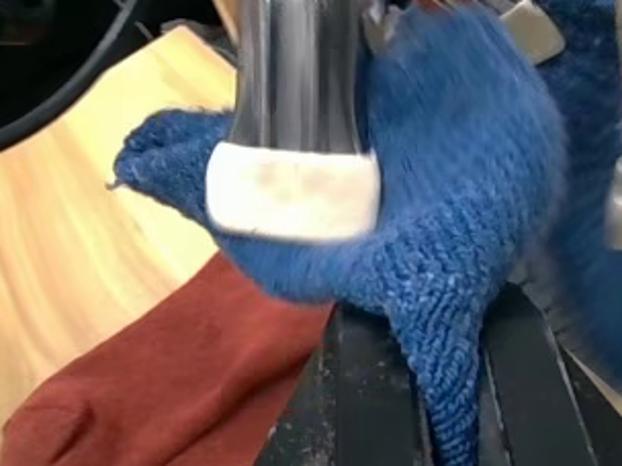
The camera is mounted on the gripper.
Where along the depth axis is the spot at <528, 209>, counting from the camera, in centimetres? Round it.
Around 8 cm.
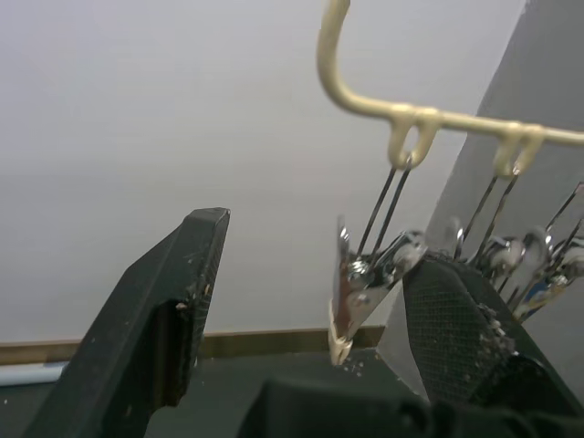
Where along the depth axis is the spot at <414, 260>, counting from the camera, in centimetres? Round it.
Around 10 cm.
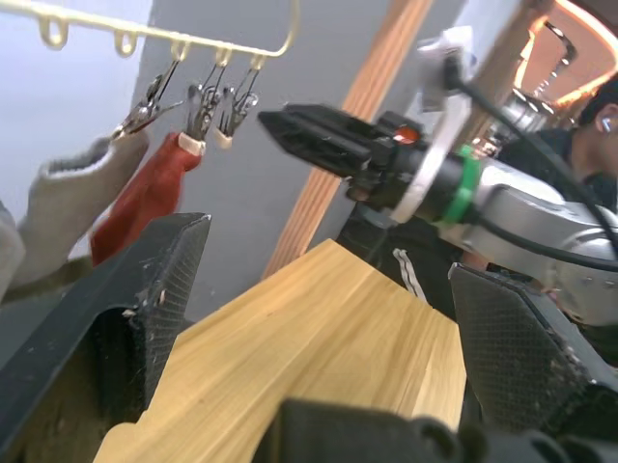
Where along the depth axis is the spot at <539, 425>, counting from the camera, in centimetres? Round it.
Around 7 cm.
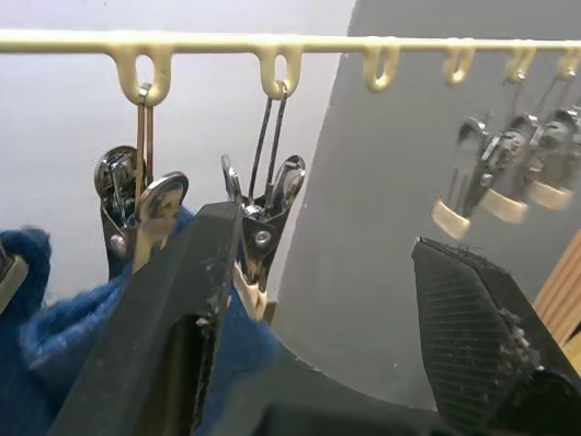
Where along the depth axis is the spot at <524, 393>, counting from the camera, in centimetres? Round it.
Around 6 cm.
